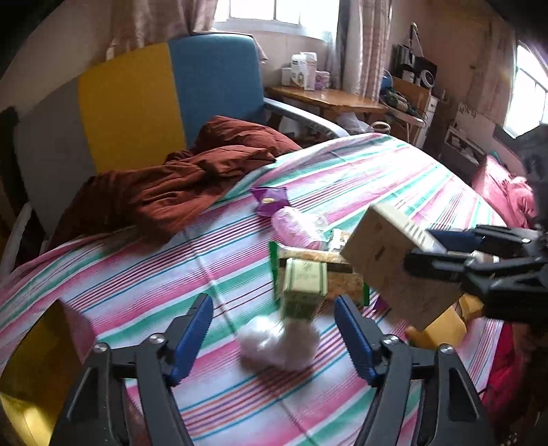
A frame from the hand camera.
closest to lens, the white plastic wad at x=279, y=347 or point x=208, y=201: the white plastic wad at x=279, y=347
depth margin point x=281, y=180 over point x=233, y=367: 19.3 centimeters
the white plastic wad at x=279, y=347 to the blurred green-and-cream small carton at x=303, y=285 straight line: 5.6 centimeters
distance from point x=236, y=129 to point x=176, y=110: 32.9 centimeters
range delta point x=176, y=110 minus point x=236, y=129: 10.1 centimeters
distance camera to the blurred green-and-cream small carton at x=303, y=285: 14.8 centimeters
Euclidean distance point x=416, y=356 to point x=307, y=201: 28.3 centimeters
